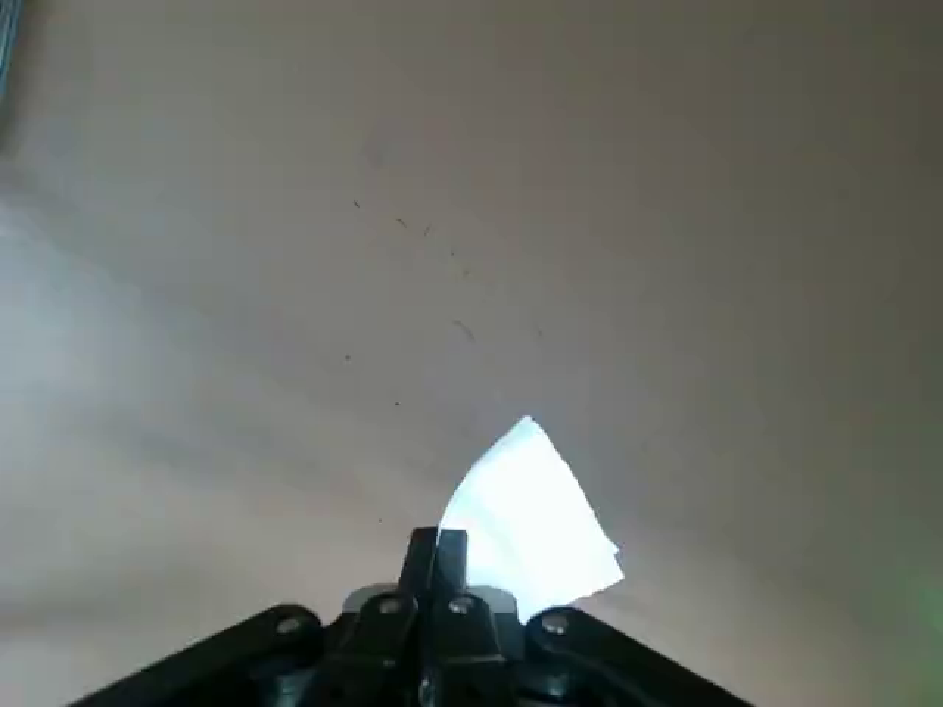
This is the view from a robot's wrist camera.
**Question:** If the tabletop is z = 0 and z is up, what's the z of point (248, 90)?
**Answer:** 0 mm

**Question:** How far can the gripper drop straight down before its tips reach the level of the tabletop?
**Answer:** 308 mm

